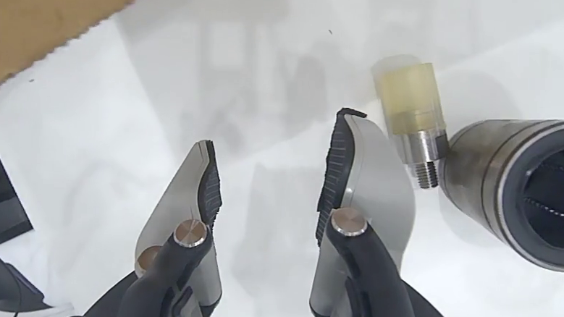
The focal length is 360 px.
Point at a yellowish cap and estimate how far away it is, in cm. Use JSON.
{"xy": [410, 112], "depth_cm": 17.8}
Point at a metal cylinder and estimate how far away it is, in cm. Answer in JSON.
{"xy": [541, 191], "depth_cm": 16.1}
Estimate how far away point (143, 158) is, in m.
0.219
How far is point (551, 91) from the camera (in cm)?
17.4
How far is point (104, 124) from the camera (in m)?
0.223
